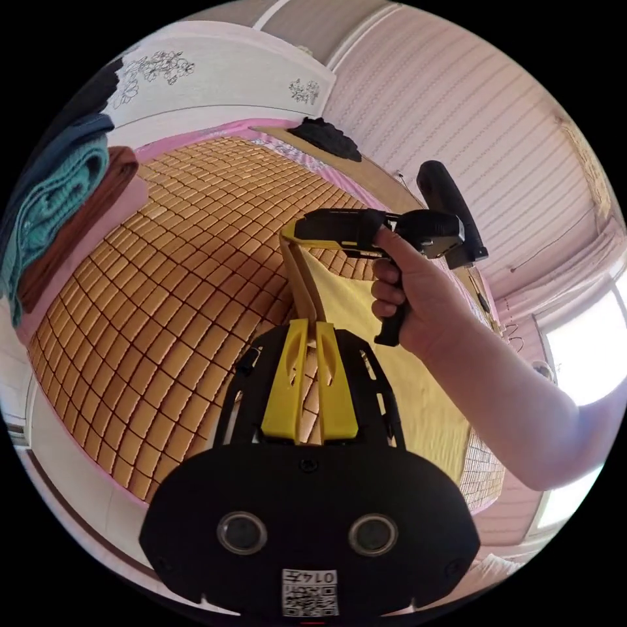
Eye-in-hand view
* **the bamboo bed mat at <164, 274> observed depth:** 213 millimeters
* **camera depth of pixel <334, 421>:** 64 millimeters
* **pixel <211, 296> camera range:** 237 millimeters
